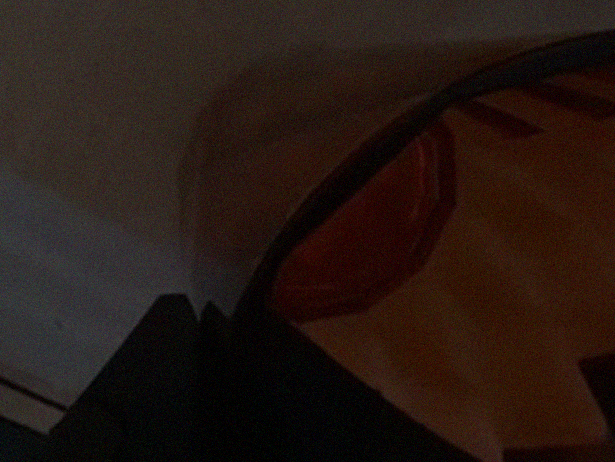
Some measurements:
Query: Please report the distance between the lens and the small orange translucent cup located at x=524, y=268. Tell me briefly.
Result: Depth: 14.9 centimetres.
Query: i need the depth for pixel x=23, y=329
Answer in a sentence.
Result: I'd say 18.7 centimetres.
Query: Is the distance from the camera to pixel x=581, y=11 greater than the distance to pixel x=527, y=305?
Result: Yes.
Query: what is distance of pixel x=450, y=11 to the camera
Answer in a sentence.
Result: That's 21.6 centimetres.
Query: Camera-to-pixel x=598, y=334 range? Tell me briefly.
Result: Roughly 14.5 centimetres.
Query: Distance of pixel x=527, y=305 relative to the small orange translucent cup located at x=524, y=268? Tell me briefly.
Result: 0.6 centimetres or so.
